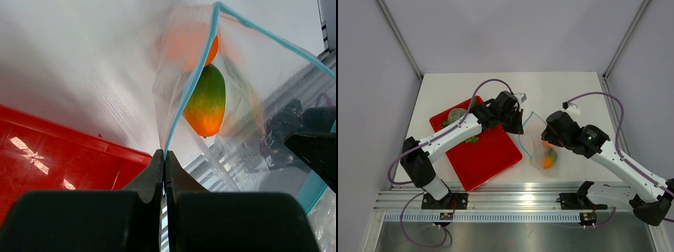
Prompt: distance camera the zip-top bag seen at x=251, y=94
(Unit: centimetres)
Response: about 43.0 cm

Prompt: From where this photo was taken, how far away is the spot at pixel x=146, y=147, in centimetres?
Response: about 34.5 cm

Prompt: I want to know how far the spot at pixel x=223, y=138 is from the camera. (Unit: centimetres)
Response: about 41.5 cm

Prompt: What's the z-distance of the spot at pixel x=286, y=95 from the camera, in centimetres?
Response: about 46.6 cm

